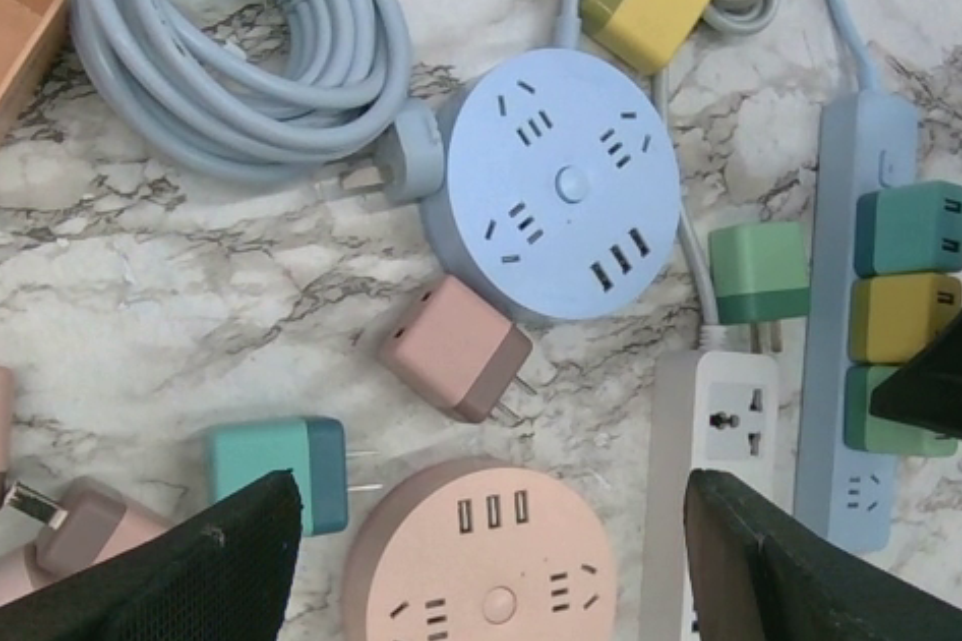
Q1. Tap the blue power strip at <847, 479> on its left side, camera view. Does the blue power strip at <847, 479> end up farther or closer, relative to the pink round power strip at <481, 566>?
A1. farther

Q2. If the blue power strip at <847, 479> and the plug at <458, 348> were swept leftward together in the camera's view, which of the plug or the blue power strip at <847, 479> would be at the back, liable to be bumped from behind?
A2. the blue power strip

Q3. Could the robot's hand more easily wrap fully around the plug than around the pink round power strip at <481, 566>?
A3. yes

